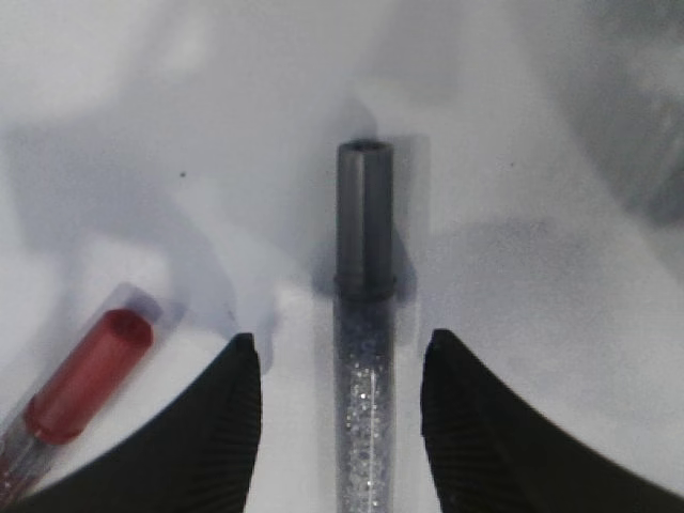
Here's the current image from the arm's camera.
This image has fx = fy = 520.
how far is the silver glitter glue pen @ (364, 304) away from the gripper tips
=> About 15 mm
